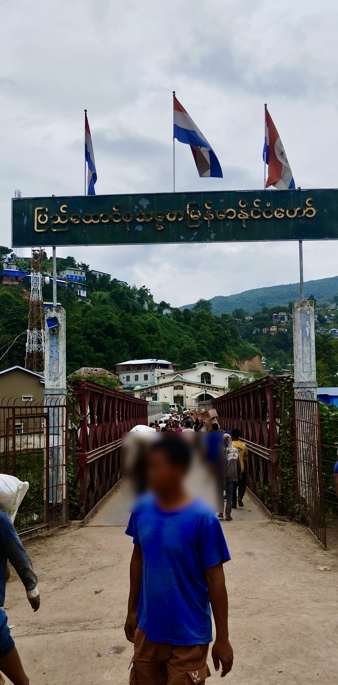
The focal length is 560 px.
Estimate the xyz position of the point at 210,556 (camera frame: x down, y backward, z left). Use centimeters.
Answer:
(98, -258, -19)

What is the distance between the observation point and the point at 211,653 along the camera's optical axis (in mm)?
2586

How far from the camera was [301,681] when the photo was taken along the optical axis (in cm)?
379

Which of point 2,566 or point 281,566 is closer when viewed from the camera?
point 2,566

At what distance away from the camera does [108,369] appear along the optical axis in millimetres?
79562

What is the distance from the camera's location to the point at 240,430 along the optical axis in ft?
50.4

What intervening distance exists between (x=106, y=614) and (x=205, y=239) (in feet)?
22.9

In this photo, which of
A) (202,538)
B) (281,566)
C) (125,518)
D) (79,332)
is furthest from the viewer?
(79,332)

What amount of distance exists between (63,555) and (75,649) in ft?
9.78

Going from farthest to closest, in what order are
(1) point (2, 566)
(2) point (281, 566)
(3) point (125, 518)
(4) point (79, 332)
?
(4) point (79, 332) → (3) point (125, 518) → (2) point (281, 566) → (1) point (2, 566)

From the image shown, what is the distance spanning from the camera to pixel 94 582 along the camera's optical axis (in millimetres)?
6301

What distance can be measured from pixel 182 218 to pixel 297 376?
362 cm

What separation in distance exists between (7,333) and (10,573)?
211ft

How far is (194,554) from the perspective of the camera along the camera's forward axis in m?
2.59

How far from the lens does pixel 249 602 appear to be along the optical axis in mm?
5434

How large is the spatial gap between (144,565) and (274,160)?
9732 millimetres

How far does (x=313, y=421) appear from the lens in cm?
778

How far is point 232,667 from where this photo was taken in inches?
158

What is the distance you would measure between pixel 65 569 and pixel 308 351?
209 inches

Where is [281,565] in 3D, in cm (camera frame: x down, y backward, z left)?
(268, -670, -135)

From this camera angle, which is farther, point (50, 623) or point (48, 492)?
point (48, 492)

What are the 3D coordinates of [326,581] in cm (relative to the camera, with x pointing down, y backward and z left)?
(259, -604, -170)

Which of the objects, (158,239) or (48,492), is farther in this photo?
(158,239)
